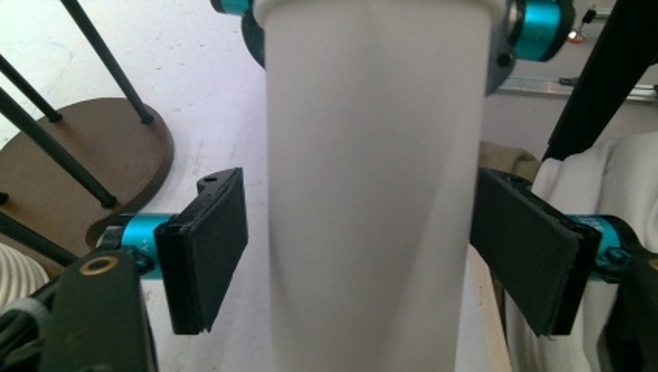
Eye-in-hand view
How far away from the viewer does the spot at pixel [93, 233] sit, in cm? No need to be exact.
~18 centimetres
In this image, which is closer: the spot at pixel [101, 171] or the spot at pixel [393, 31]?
the spot at pixel [393, 31]
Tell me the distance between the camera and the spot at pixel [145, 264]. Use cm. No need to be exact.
~7 centimetres
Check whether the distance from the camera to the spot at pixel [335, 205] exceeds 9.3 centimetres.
no
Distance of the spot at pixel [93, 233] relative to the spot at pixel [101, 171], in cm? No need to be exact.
~4 centimetres
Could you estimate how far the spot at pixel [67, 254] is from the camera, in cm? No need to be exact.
~16 centimetres
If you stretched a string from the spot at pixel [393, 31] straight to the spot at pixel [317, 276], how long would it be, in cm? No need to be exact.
~6 centimetres
